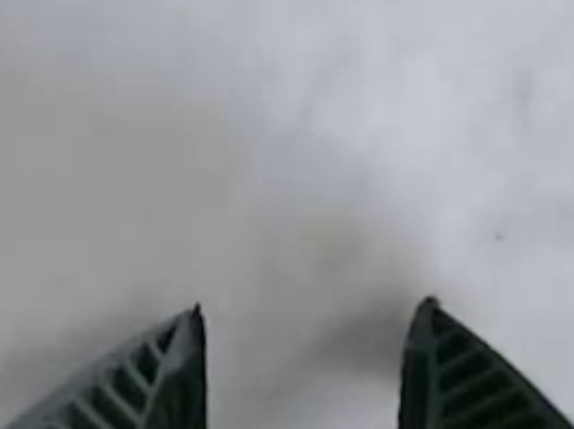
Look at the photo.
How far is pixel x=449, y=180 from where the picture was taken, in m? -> 0.127 metres.
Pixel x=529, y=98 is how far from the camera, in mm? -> 126 millimetres.
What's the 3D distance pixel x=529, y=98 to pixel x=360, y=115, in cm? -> 2.2 centimetres.
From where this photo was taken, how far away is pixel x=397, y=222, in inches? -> 5.0 inches.
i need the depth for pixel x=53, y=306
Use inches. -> 5.2 inches.
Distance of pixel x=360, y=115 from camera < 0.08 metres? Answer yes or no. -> No.
